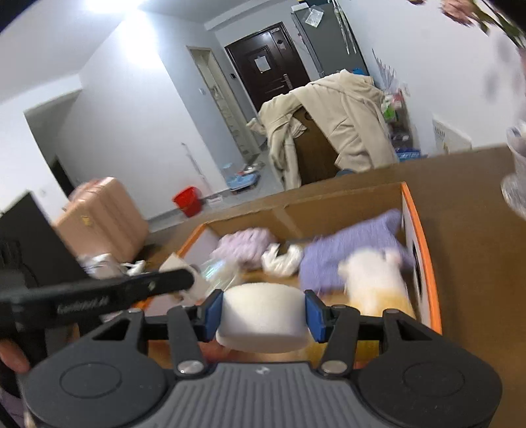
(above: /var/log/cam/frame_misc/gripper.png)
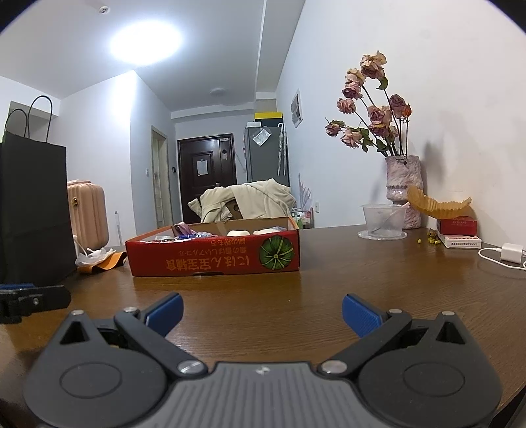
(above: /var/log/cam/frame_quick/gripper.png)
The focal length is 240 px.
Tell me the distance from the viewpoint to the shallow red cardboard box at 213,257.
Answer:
Around 0.42 m.
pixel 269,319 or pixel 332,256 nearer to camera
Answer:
Pixel 269,319.
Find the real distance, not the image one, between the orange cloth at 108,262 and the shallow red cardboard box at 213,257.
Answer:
Around 0.32 m.
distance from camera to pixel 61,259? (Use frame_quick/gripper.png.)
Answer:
Around 0.44 m.
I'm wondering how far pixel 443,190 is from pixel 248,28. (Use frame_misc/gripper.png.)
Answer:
Around 4.69 m.
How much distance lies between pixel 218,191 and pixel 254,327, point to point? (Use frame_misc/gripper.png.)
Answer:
Around 3.00 m.
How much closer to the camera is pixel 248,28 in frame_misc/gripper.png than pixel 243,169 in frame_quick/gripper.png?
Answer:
1.67 m.
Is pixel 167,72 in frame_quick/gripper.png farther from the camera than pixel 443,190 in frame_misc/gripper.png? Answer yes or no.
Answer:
Yes.
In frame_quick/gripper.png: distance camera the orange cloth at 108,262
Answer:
Around 0.52 m.
